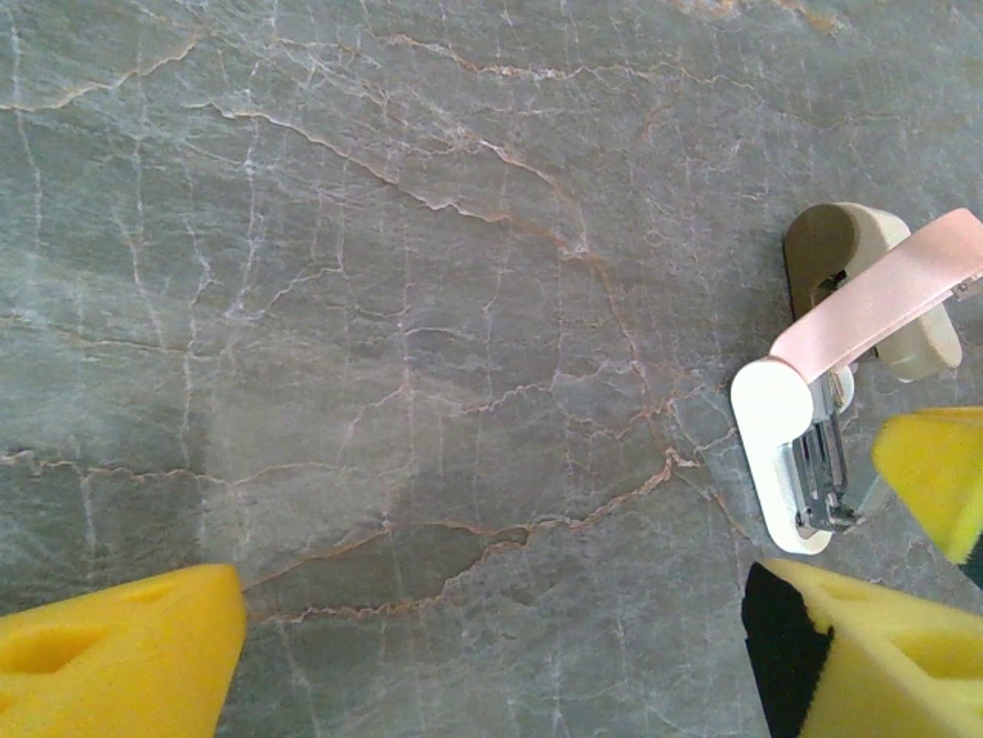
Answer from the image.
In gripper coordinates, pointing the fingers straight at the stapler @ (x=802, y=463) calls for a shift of 0.097 metres right and 0.036 metres down.
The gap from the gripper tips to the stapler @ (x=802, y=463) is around 0.137 metres.
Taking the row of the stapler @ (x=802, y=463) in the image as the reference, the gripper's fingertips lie below it.
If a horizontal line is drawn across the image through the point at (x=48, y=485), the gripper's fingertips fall below it.
